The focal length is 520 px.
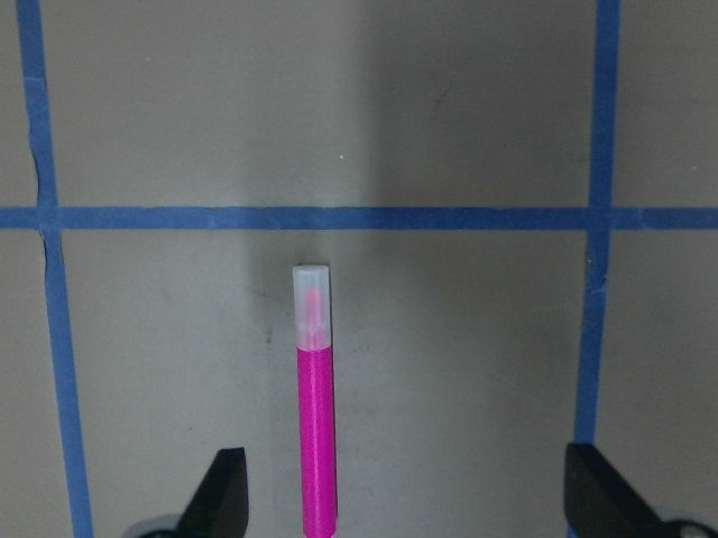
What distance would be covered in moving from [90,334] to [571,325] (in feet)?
0.732

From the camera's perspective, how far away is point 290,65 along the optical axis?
22.1 cm

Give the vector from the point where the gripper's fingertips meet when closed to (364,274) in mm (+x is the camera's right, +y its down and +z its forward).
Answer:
(-12, -56, 74)

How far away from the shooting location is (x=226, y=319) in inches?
9.52

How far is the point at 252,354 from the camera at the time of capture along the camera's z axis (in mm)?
244

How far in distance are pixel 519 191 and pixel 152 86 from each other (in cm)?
16.6

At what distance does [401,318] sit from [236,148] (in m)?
0.106

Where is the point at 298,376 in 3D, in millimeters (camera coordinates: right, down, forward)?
(-29, 49, 234)

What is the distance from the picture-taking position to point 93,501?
254mm

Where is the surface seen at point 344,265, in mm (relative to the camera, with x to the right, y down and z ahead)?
(-9, -1, 234)

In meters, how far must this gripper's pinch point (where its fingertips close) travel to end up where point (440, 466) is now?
0.100

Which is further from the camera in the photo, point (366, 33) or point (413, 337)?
point (413, 337)

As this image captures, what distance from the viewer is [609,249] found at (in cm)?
23.0

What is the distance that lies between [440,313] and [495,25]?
0.125m

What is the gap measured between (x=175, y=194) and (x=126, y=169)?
2.4cm

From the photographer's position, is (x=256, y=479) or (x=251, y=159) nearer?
(x=251, y=159)

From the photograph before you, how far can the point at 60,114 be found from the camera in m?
0.225

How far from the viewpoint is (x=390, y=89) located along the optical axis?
221mm

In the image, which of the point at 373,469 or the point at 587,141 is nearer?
the point at 587,141

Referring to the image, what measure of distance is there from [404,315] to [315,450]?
0.240ft

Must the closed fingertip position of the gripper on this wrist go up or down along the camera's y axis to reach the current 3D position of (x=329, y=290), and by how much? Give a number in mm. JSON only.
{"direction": "up", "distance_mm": 48}

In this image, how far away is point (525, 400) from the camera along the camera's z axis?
0.798 feet

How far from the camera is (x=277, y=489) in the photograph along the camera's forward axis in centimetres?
25.4

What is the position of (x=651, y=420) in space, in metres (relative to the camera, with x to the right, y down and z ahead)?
(0.136, 0.072, 0.245)

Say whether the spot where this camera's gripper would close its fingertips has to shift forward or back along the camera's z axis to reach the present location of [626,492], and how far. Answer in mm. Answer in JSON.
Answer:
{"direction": "back", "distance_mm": 43}
